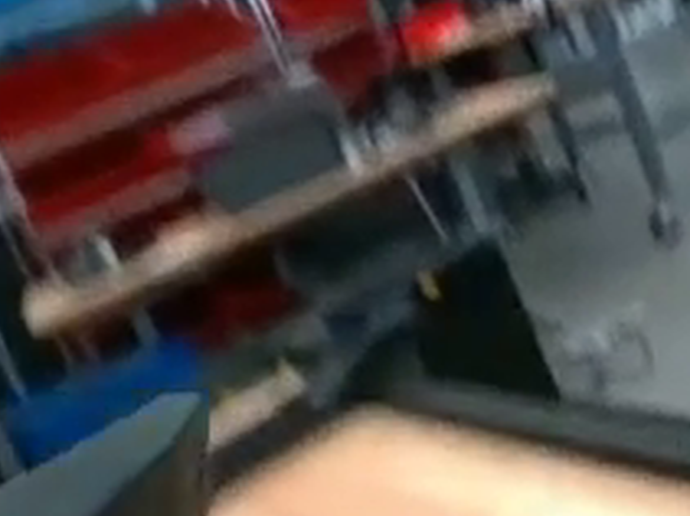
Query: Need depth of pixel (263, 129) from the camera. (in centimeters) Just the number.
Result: 275.8
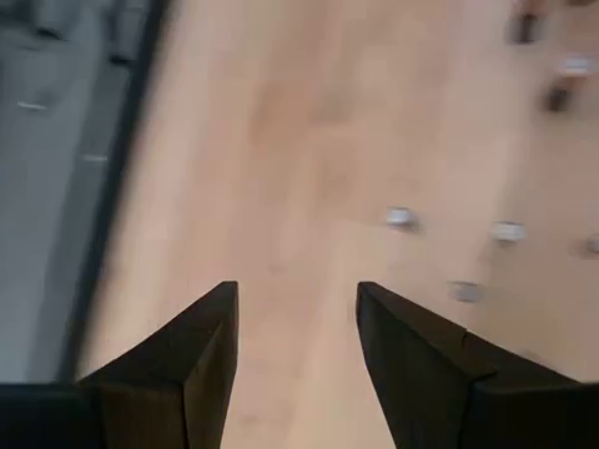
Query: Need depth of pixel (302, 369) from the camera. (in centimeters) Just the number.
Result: 28.6
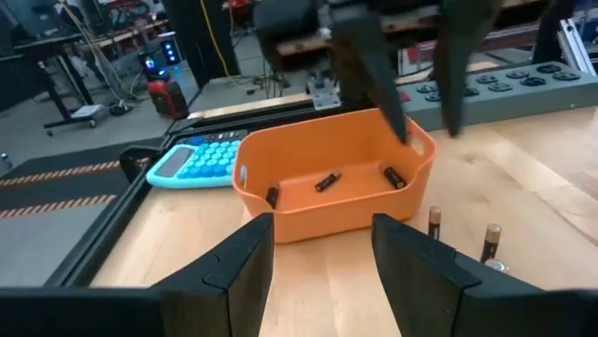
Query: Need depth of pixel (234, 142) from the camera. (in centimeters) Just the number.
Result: 50.6
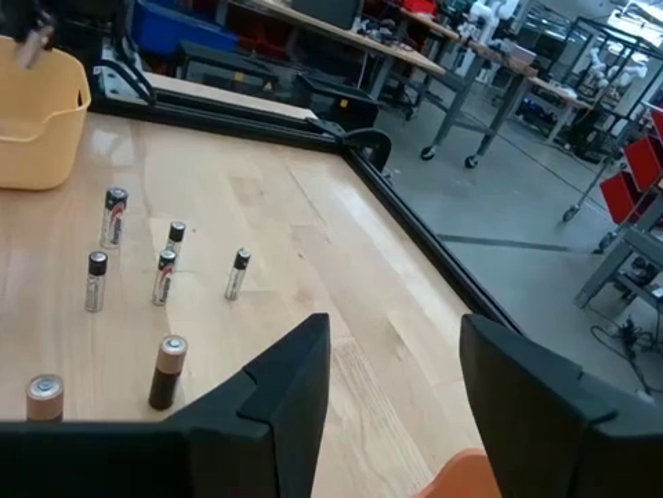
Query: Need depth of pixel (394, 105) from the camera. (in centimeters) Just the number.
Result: 367.1
